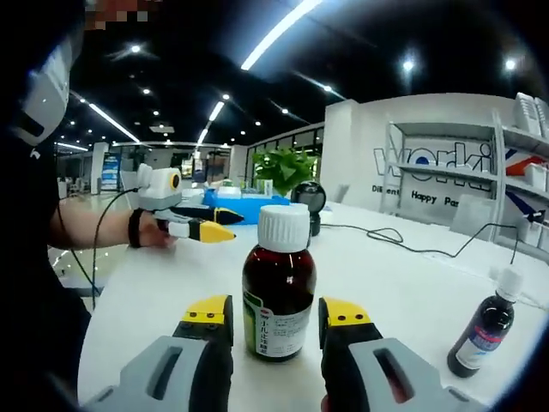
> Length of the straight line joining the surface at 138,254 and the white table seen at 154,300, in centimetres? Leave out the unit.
14.1
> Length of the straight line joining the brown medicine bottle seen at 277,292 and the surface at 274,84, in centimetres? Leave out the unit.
375.7
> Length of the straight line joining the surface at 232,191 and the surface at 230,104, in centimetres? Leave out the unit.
431.3
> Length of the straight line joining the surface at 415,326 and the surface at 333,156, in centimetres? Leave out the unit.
337.4
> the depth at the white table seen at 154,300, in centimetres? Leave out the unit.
14.7
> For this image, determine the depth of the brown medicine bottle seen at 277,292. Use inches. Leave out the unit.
3.5
